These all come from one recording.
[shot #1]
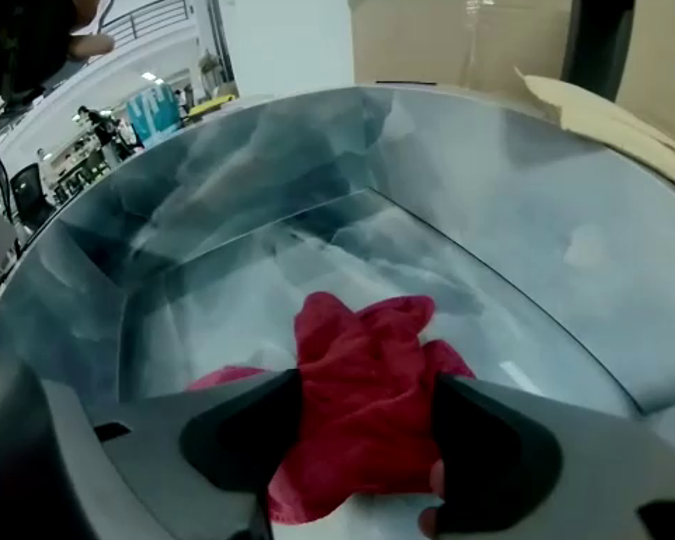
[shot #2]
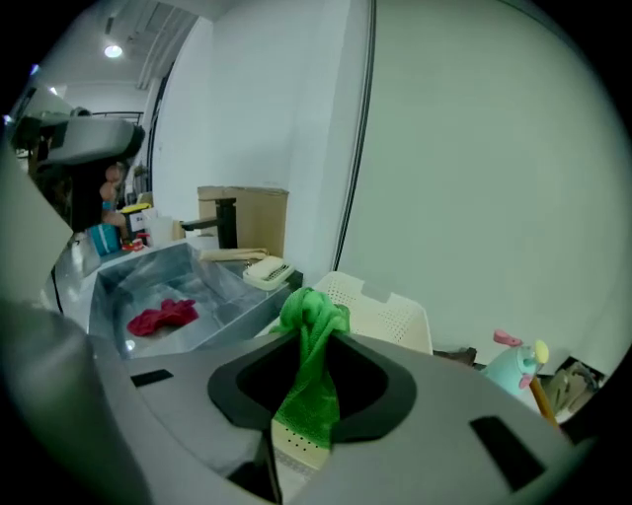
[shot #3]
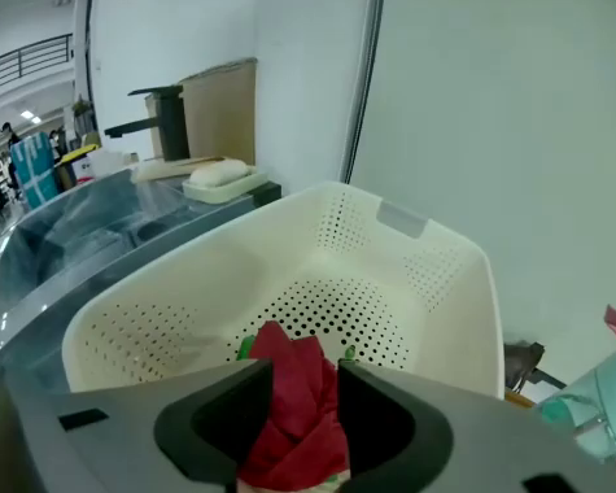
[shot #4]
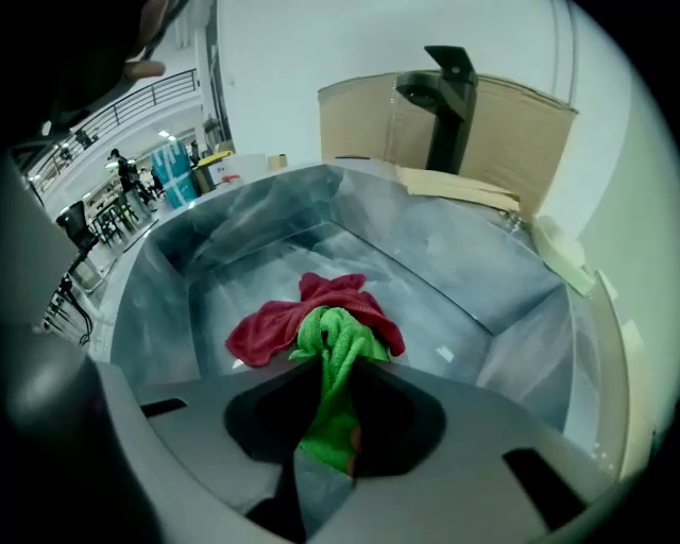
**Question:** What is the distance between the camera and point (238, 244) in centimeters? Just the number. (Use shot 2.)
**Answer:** 51.4

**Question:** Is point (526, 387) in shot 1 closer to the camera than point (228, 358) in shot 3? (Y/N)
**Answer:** Y

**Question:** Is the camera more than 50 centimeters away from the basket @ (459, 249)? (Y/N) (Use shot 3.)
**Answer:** N

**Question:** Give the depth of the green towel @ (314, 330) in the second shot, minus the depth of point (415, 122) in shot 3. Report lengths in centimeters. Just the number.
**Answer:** -24.6

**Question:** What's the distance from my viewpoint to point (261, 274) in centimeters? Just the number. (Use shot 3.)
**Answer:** 24.6

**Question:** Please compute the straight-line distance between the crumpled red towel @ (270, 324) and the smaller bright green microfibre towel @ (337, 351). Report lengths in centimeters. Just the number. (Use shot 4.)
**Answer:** 11.9

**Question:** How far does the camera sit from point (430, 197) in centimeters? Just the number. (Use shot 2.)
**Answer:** 38.9

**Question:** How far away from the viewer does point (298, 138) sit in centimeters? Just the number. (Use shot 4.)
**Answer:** 53.5

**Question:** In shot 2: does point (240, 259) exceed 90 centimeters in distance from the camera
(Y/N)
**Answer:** N

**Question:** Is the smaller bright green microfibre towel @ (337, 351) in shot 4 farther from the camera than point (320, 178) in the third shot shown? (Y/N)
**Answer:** N

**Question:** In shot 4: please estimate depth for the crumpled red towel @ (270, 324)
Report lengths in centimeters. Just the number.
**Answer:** 18.3

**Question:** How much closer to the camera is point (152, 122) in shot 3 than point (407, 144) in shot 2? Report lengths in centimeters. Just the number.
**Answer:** 9.6

